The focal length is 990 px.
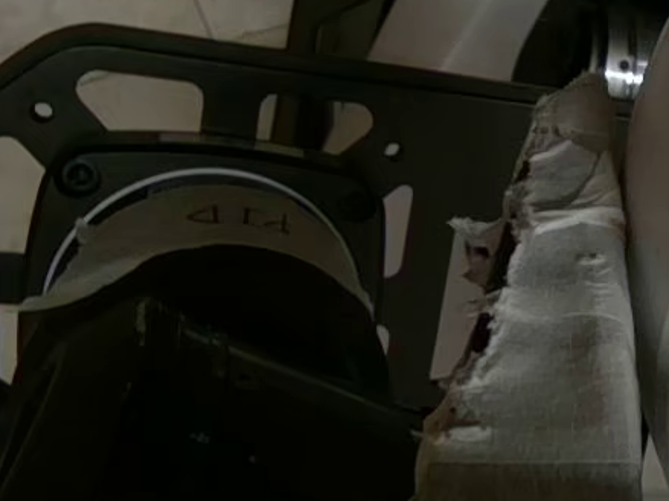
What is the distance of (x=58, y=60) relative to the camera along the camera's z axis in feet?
0.988

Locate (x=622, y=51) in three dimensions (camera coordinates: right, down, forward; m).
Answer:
(0.198, -0.139, 0.662)

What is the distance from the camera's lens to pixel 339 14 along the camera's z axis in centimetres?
61.6

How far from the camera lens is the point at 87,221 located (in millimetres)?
297

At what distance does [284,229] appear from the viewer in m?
0.275

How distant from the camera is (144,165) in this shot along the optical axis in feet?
0.990

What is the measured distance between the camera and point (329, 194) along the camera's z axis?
31.1 cm

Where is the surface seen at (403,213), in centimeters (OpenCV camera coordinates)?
(2.3, -1.2, 32.8)

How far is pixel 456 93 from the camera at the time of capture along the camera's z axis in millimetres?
319

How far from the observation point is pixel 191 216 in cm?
27.8

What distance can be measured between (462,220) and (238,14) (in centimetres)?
55.8

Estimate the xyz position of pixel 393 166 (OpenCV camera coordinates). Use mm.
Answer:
(20, -27, 322)

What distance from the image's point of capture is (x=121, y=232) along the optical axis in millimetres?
279
